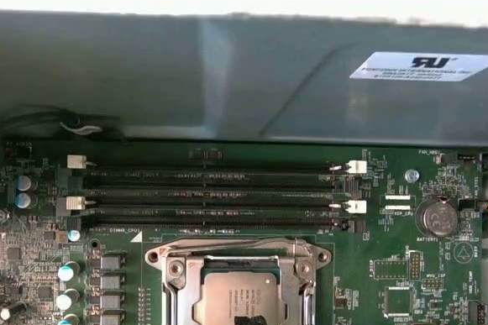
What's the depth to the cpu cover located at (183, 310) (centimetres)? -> About 17.6 centimetres
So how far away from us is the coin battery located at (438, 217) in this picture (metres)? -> About 0.185 metres
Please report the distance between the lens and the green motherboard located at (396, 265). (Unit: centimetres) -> About 19.0 centimetres
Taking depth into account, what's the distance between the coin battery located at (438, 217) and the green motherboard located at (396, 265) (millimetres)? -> About 36 millimetres
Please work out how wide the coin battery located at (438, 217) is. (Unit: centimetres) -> About 2.4 centimetres
